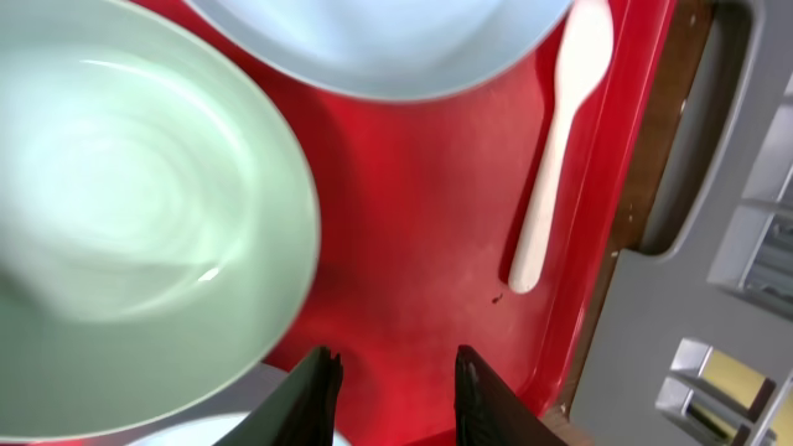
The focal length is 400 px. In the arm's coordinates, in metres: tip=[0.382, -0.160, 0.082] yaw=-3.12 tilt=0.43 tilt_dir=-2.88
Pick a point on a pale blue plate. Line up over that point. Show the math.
Pale blue plate: at (372, 43)
Where the gripper would land: (311, 236)
Error right in the picture ≈ 0.026 m
Error up in the picture ≈ 0.075 m
Picture right, in the arm's axes = (cos(yaw), sin(yaw)) = (cos(-3.12), sin(-3.12)) = (-1.000, -0.022)
Picture up, in the arm's axes = (-sin(yaw), cos(yaw)) = (0.022, -1.000)
Move = error right × picture right + error up × picture up = 0.026 × (-1.000, -0.022) + 0.075 × (0.022, -1.000) = (-0.024, -0.076) m
New position = tip + move = (0.382, -0.160) + (-0.024, -0.076) = (0.358, -0.236) m
Distance to move = √((-0.024)² + (-0.076)²) = 0.080 m
Already lined up (within 0.02 m)? 0.080 ≥ 0.02, so no
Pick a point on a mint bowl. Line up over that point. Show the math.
Mint bowl: at (124, 211)
Where the gripper would land: (311, 236)
Error right in the picture ≈ -0.065 m
Error up in the picture ≈ 0.020 m
Picture right, in the arm's axes = (cos(yaw), sin(yaw)) = (cos(-3.12), sin(-3.12)) = (-1.000, -0.022)
Picture up, in the arm's axes = (-sin(yaw), cos(yaw)) = (0.022, -1.000)
Move = error right × picture right + error up × picture up = -0.065 × (-1.000, -0.022) + 0.020 × (0.022, -1.000) = (0.065, -0.019) m
New position = tip + move = (0.382, -0.160) + (0.065, -0.019) = (0.447, -0.179) m
Distance to move = √(0.065² + (-0.019)²) = 0.068 m
Already lined up (within 0.02 m)? 0.068 ≥ 0.02, so no
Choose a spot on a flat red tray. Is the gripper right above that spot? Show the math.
Flat red tray: at (421, 248)
Where the gripper would land: (311, 236)
Error right in the picture ≈ 0.054 m
Error up in the picture ≈ -0.014 m
Picture right, in the arm's axes = (cos(yaw), sin(yaw)) = (cos(-3.12), sin(-3.12)) = (-1.000, -0.022)
Picture up, in the arm's axes = (-sin(yaw), cos(yaw)) = (0.022, -1.000)
Move = error right × picture right + error up × picture up = 0.054 × (-1.000, -0.022) + (-0.014) × (0.022, -1.000) = (-0.054, 0.013) m
New position = tip + move = (0.382, -0.160) + (-0.054, 0.013) = (0.328, -0.147) m
Distance to move = √((-0.054)² + 0.013²) = 0.056 m
Lined up (within 0.02 m)? 0.056 ≥ 0.02, so no
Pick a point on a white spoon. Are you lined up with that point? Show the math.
White spoon: at (558, 136)
Where the gripper would land: (311, 236)
Error right in the picture ≈ 0.126 m
Error up in the picture ≈ 0.037 m
Picture right, in the arm's axes = (cos(yaw), sin(yaw)) = (cos(-3.12), sin(-3.12)) = (-1.000, -0.022)
Picture up, in the arm's axes = (-sin(yaw), cos(yaw)) = (0.022, -1.000)
Move = error right × picture right + error up × picture up = 0.126 × (-1.000, -0.022) + 0.037 × (0.022, -1.000) = (-0.125, -0.040) m
New position = tip + move = (0.382, -0.160) + (-0.125, -0.040) = (0.257, -0.200) m
Distance to move = √((-0.125)² + (-0.040)²) = 0.131 m
Lined up (within 0.02 m)? 0.131 ≥ 0.02, so no
